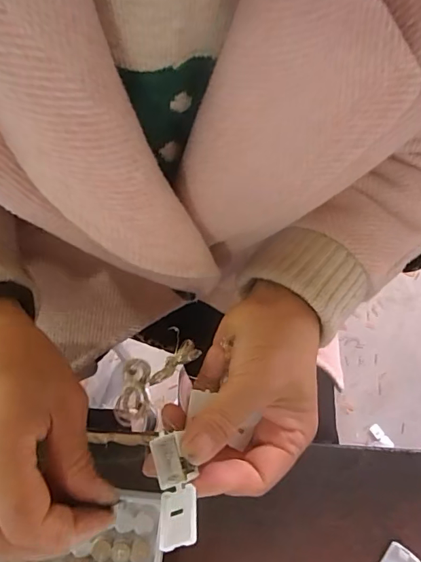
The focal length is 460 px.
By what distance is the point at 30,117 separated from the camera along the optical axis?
7.63 inches

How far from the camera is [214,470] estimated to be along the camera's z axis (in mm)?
240

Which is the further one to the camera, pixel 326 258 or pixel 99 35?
pixel 326 258

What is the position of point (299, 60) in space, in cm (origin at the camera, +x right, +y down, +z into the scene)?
(3.8, -9.4, 20.0)

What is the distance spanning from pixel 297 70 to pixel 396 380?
0.96 m

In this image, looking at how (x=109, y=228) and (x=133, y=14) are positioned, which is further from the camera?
(x=109, y=228)

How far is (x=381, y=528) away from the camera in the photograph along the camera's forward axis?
29.1cm

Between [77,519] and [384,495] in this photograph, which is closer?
[77,519]

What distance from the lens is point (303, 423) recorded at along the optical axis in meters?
0.26

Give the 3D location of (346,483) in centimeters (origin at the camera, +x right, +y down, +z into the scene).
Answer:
(9.0, 13.4, 30.2)

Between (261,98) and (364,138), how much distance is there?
0.06 metres

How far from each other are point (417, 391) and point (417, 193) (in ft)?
2.70

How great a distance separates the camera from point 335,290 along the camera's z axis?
290 millimetres

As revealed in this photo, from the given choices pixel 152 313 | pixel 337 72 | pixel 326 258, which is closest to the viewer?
pixel 337 72

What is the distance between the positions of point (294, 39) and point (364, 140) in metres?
0.07

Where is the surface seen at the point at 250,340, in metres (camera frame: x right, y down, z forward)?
(0.023, 0.035, 0.267)

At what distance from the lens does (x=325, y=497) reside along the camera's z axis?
0.989ft

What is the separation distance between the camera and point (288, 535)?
29.6cm

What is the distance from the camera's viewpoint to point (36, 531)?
0.652 ft

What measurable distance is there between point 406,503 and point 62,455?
8.67 inches

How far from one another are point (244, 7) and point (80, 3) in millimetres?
63

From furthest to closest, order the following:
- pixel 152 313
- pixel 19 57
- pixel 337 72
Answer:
pixel 152 313, pixel 337 72, pixel 19 57

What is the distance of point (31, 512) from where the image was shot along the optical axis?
19.8cm
